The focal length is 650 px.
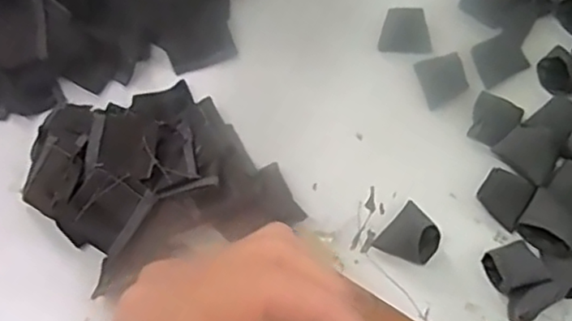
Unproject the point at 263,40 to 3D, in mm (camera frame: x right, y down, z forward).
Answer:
(-19, -101, 542)

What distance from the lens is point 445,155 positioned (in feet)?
1.610

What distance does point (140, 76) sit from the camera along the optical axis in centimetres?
52.6

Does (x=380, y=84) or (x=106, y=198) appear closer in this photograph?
(x=106, y=198)

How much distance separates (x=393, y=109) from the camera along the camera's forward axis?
0.511 meters

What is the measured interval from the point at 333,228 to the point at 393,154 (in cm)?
7.7

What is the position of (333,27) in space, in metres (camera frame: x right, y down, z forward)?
(0.041, -0.114, 0.549)

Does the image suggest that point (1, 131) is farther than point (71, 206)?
Yes

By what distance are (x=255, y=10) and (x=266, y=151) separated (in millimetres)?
140

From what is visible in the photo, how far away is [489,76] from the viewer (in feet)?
1.695

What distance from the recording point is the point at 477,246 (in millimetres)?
461

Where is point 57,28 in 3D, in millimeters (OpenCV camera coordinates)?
(-181, -105, 509)

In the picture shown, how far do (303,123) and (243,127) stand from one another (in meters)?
0.047

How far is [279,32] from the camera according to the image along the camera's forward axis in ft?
1.791

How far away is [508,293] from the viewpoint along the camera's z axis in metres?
0.428

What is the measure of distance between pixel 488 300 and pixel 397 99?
0.167 metres

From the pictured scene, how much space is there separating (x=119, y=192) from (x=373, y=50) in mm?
235

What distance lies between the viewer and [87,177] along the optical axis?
45.1 cm

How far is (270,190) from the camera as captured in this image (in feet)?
1.529

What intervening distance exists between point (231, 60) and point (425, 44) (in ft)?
0.519
